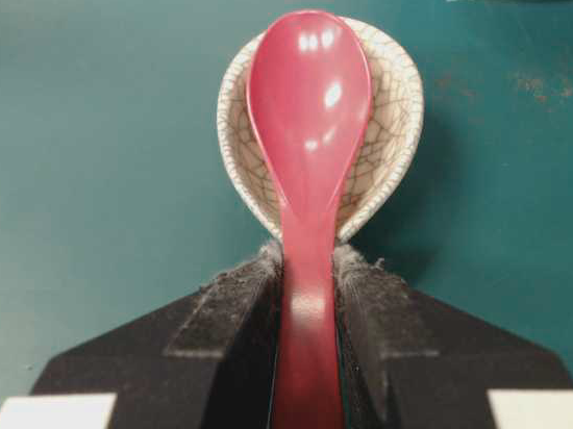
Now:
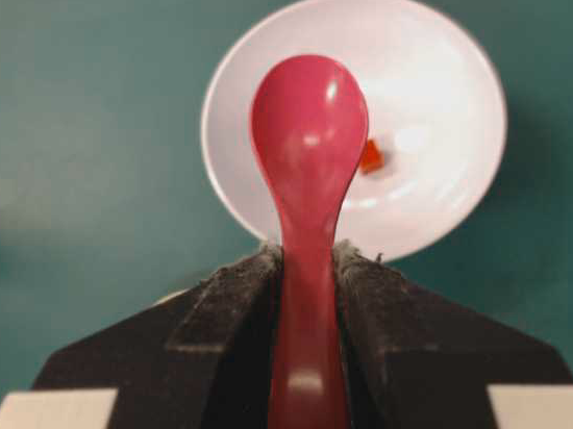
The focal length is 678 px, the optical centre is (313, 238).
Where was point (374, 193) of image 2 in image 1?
out of view
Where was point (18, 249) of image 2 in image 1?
[45, 12]
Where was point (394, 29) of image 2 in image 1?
out of view
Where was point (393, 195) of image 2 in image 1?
out of view
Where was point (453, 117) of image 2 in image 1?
out of view
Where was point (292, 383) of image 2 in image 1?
moved
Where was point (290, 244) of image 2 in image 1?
moved
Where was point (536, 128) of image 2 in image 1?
out of view
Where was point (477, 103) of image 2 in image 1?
out of view
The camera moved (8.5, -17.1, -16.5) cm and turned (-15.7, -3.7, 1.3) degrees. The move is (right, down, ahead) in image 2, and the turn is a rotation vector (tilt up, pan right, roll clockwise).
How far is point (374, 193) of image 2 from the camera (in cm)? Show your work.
Same point in image 1: out of view, so can't triangulate
Depth: about 39.2 cm
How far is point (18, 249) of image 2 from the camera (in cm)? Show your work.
Same point in image 1: (45, 12)
Lens distortion: small
Corrected for the turn = (45, 12) rotated by (15.7, 3.7, -1.3) degrees = (53, -205)
Parallax in y = -205 - 249 = -454 px
Pixels from centre = -205 - 238 = -443 px
Depth = (focal length * move down - pixels from centre * move ahead) / parallax = (678 * (-17.1) - (-443) * (-16.5)) / (-454) = (-11593.8 - 7309.5) / (-454) = -18903.3 / (-454) = 41.6 cm
